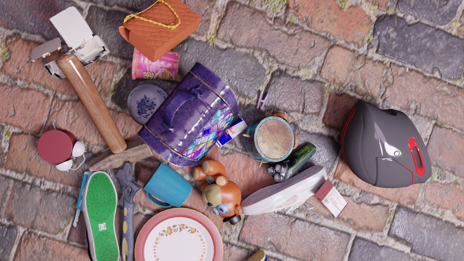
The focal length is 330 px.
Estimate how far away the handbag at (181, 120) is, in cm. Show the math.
Opposite edges: (224, 81), (161, 156)
Physical size across the view ≈ 22.4 cm
Apparent size = sqrt((224 - 161)^2 + (156 - 81)^2) = 98 px
Distance from the camera = focal length * physical size / apparent size = 330 * 22.4 / 98 = 75.4 cm
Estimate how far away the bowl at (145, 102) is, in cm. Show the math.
Opposite edges: (159, 86), (133, 118)
Physical size across the view ≈ 10.4 cm
Apparent size = sqrt((159 - 133)^2 + (118 - 86)^2) = 41 px
Distance from the camera = focal length * physical size / apparent size = 330 * 10.4 / 41 = 83.7 cm
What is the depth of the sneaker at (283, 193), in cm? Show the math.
Opposite edges: (243, 213), (327, 176)
Physical size across the view ≈ 23.8 cm
Apparent size = sqrt((327 - 243)^2 + (213 - 176)^2) = 92 px
Distance from the camera = focal length * physical size / apparent size = 330 * 23.8 / 92 = 85.4 cm
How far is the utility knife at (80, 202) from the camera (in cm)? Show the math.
Opposite edges: (89, 171), (73, 226)
Physical size across the view ≈ 14.8 cm
Apparent size = sqrt((89 - 73)^2 + (226 - 171)^2) = 57 px
Distance from the camera = focal length * physical size / apparent size = 330 * 14.8 / 57 = 85.7 cm
